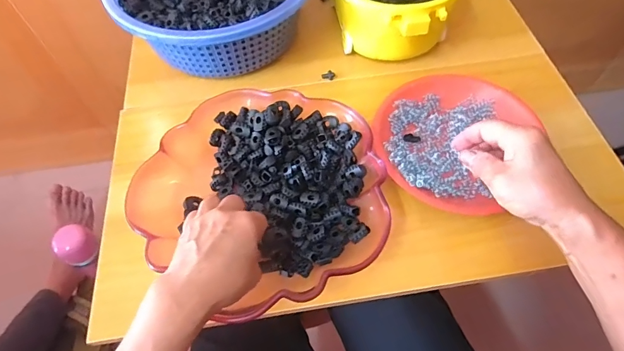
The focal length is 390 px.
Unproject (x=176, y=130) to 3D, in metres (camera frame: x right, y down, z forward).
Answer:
(-0.148, -0.049, 0.421)

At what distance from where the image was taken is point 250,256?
319mm

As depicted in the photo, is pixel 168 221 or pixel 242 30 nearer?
pixel 168 221

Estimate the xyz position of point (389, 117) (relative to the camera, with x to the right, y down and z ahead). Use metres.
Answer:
(0.096, -0.071, 0.476)

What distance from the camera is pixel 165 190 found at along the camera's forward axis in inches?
15.96

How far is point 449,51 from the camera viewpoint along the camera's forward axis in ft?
1.841

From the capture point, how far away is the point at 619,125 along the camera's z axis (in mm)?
1224

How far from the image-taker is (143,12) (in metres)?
0.476

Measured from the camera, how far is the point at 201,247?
1.003ft

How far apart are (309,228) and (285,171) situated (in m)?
0.068

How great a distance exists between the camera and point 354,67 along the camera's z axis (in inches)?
22.50

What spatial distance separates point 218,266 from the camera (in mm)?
298

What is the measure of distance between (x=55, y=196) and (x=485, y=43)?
0.889 metres

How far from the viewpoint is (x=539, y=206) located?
0.307 m

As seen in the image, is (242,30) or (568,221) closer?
(568,221)

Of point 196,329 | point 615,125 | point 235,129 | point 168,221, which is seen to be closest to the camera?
point 196,329

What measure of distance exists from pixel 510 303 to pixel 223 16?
766 mm

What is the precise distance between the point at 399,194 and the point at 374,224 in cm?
7.5

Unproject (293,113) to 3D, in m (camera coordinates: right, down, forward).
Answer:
(-0.021, -0.070, 0.439)

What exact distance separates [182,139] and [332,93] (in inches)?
8.52

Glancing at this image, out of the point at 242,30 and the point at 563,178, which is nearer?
the point at 563,178

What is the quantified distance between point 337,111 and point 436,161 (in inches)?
5.03

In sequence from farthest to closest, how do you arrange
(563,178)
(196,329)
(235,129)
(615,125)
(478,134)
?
(615,125) → (235,129) → (478,134) → (563,178) → (196,329)
